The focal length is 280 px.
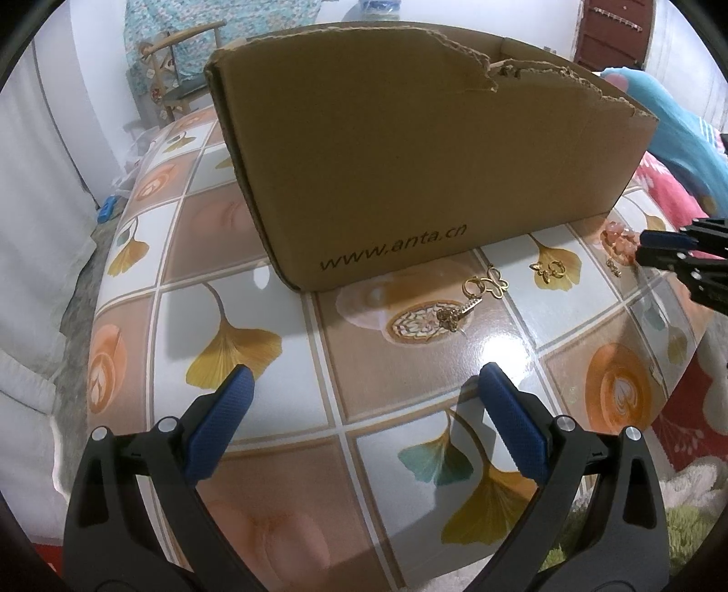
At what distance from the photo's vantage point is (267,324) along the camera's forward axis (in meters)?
0.13

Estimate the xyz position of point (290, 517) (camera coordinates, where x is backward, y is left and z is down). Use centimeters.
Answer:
(-8.0, 3.0, 8.9)

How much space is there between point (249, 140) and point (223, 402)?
0.08 meters

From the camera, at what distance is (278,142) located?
2.69 inches

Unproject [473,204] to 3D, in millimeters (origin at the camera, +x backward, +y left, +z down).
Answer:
(-118, -50, -40)

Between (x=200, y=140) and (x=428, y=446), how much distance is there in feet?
1.20

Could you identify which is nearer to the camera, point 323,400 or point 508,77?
point 508,77

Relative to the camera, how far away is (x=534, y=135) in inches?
3.50

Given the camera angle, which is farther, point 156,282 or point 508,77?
point 156,282

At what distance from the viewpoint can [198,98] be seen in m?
0.75

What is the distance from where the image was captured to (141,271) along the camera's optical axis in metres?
0.15

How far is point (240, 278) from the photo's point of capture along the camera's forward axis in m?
0.14

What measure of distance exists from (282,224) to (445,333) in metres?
0.09

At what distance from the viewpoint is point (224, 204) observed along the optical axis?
0.18m

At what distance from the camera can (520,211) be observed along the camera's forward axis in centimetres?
13.6

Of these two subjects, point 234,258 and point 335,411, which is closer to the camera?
point 335,411

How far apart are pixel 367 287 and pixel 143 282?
15.0 cm

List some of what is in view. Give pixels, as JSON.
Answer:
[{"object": "tiny charm", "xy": [614, 268]}, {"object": "bracelet", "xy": [619, 236]}]
